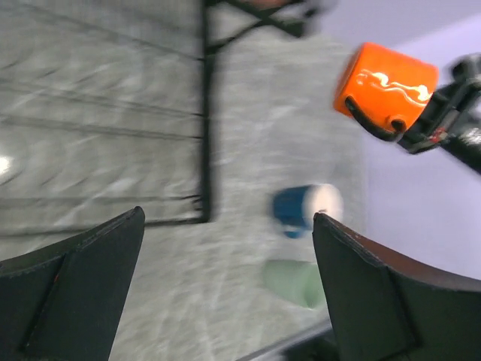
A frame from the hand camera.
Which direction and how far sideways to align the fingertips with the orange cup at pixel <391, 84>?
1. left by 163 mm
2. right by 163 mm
2

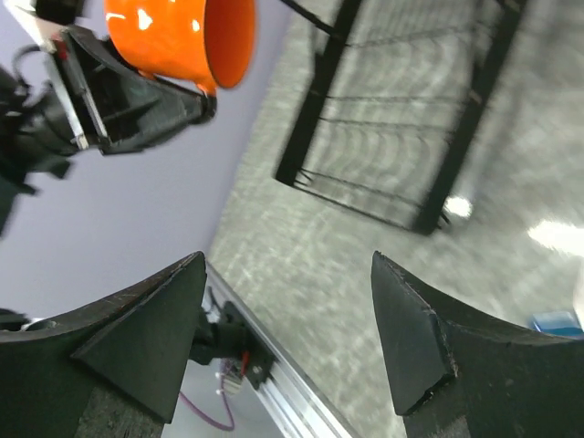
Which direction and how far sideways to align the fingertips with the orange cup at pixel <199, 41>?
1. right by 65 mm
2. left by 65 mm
2

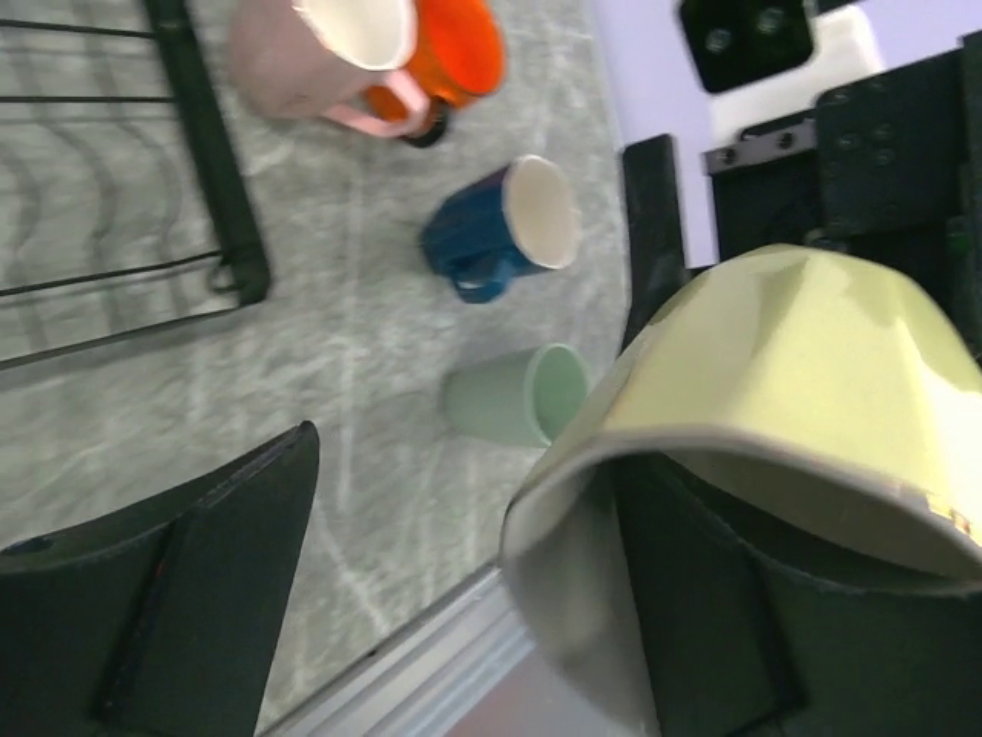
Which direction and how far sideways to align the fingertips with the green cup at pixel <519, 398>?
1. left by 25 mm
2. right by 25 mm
2

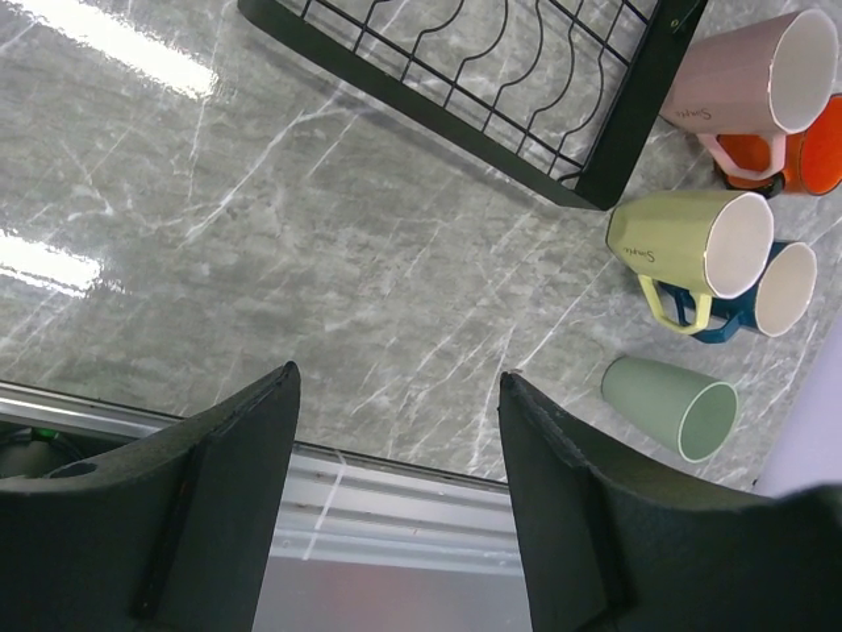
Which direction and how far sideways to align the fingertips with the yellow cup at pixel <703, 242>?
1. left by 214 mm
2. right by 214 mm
2

